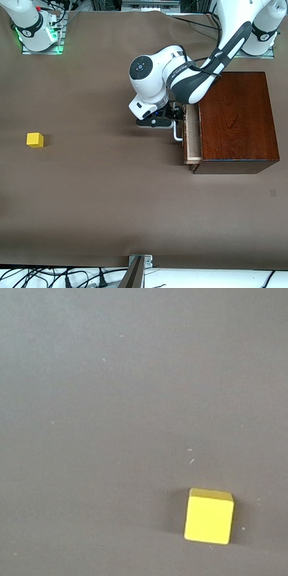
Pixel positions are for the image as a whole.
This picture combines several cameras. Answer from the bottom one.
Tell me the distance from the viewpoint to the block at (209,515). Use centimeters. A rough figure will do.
About 52 cm
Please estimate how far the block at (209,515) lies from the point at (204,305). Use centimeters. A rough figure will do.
About 24 cm
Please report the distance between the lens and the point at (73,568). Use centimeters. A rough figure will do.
About 60 cm
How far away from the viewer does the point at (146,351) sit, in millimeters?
About 560 mm
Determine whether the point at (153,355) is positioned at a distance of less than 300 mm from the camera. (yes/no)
No
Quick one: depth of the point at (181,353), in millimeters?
About 553 mm
